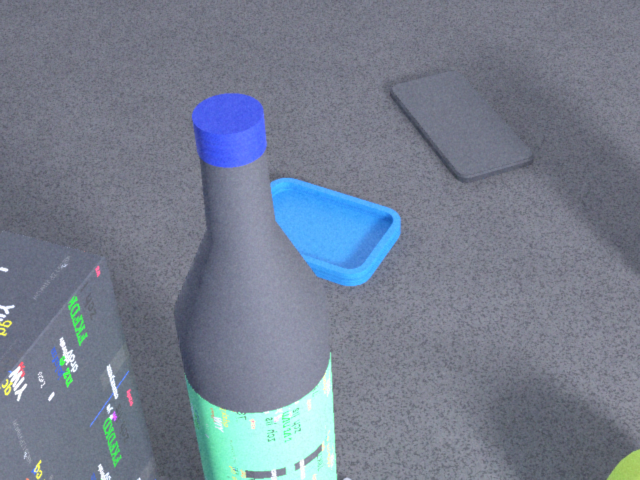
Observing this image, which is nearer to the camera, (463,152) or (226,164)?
(226,164)

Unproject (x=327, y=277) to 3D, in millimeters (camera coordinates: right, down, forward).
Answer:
(6, 29, 784)

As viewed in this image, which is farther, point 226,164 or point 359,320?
point 359,320

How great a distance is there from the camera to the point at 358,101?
0.964 meters

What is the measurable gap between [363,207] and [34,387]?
0.395 metres

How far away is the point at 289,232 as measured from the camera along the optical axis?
82.5 cm

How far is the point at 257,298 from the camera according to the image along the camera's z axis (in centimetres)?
46.9

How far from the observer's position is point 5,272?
52.0 centimetres

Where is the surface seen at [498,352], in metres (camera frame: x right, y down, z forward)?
(0.126, 0.079, 0.725)

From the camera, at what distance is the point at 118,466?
596mm

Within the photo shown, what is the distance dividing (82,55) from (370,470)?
0.582 metres

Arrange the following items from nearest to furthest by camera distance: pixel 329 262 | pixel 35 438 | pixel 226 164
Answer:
pixel 226 164 < pixel 35 438 < pixel 329 262

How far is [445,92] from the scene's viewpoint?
37.60 inches

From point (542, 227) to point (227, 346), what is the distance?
413mm

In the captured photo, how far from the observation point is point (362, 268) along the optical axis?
0.776m

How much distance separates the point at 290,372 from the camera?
0.491 m

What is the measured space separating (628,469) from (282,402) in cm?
20.8
